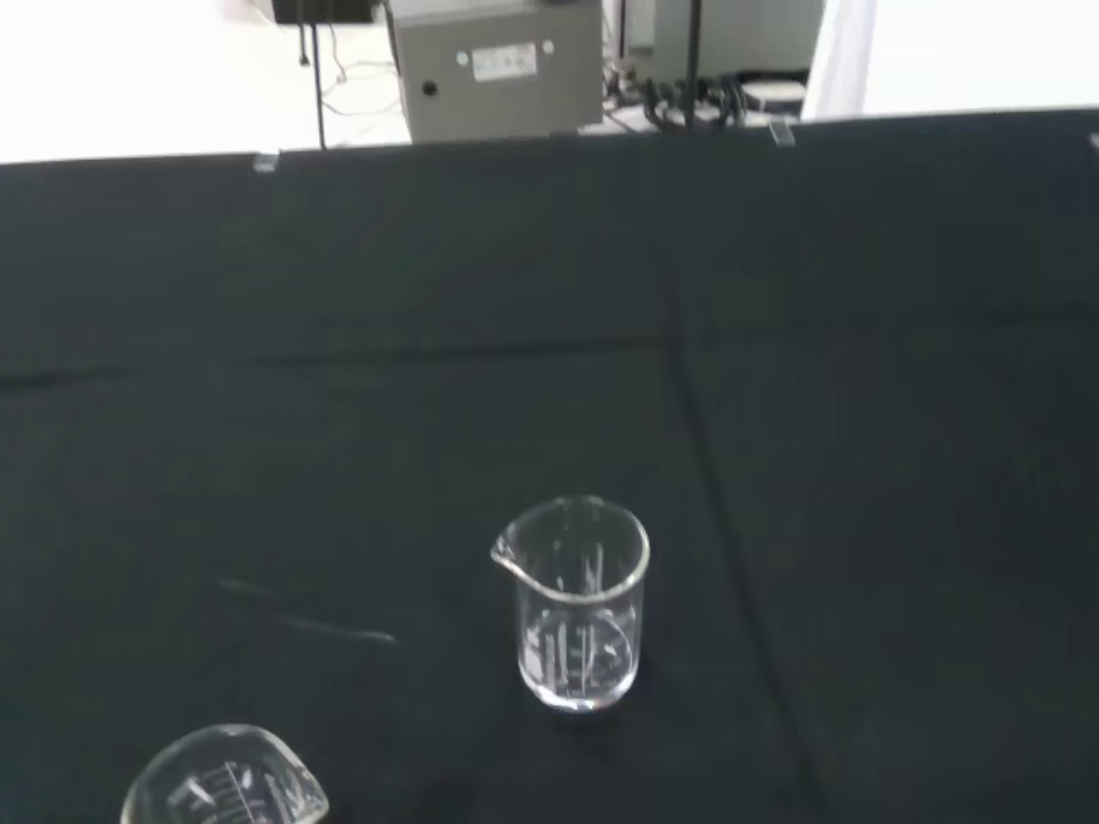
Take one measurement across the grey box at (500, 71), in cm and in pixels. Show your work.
Physical size ≈ 43.8 cm
Opposite edges: (400, 71), (601, 71)
Size in the image = 601 − 400 = 201 px
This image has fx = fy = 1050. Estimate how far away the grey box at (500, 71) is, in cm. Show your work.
Distance from the camera = focal length × physical size / size in the image = 1050 × 43.8 / 201 = 228.8 cm
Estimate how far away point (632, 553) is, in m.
0.518
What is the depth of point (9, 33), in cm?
309.8
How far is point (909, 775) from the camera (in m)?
0.518
